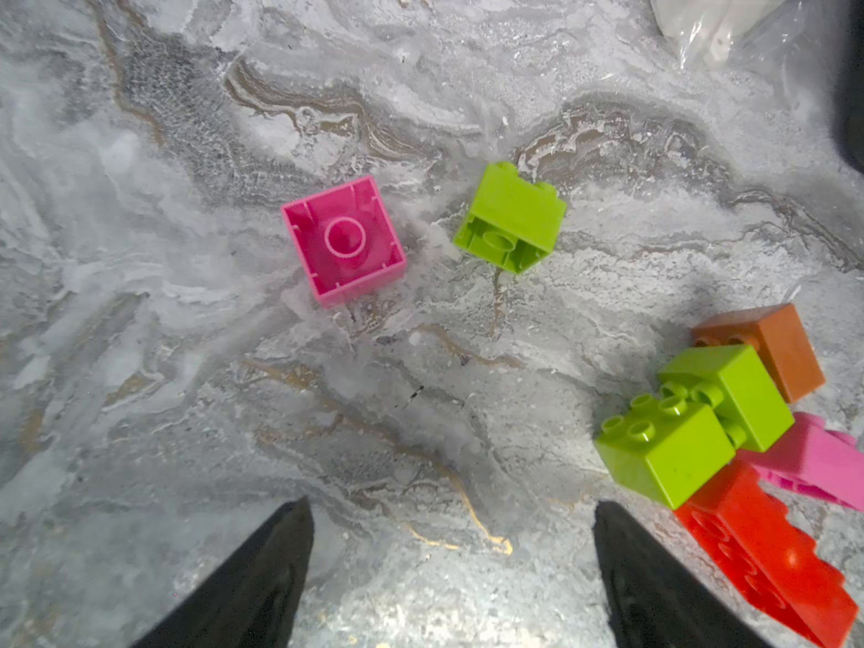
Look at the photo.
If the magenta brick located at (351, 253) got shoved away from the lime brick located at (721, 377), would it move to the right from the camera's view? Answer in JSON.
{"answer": "no"}

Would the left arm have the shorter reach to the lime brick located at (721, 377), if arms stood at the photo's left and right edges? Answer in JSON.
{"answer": "no"}

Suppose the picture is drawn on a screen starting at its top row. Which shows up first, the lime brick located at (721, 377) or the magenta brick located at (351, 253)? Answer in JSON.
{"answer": "the magenta brick"}

